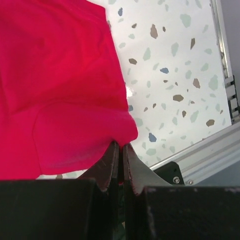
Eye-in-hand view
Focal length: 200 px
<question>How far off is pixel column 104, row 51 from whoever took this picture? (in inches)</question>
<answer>Around 11.2 in.</answer>
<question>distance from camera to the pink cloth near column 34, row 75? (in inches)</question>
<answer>Roughly 10.6 in.</answer>
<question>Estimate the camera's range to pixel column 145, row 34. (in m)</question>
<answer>It's about 0.304 m away.</answer>
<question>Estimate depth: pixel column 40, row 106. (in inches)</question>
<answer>Estimated at 10.8 in.</answer>
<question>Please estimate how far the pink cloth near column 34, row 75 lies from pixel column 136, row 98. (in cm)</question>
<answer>That's roughly 15.8 cm.</answer>
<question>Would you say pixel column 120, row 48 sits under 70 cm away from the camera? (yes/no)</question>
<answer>Yes</answer>
